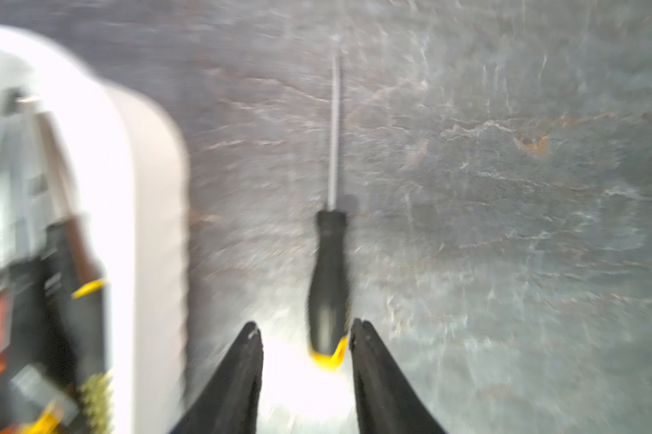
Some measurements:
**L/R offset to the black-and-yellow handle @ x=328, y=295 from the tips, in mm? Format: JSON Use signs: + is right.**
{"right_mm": 14}

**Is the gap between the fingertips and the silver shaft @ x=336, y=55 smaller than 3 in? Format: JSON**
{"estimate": false}

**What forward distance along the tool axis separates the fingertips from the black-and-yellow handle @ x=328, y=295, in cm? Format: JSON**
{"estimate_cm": 5.4}

